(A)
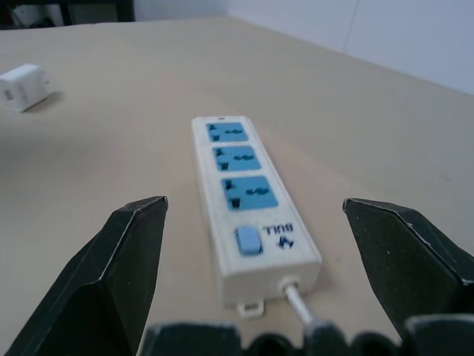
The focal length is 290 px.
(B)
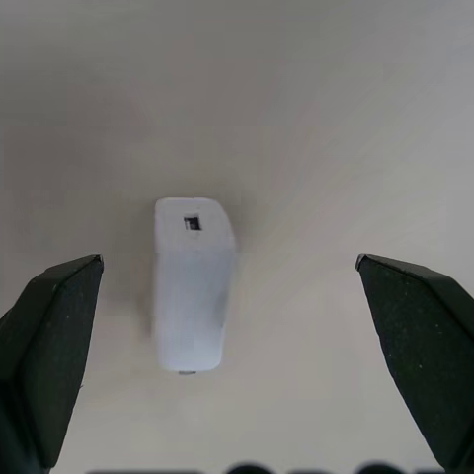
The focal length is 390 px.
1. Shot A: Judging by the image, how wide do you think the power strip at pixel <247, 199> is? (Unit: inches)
Close to 2.2 inches.
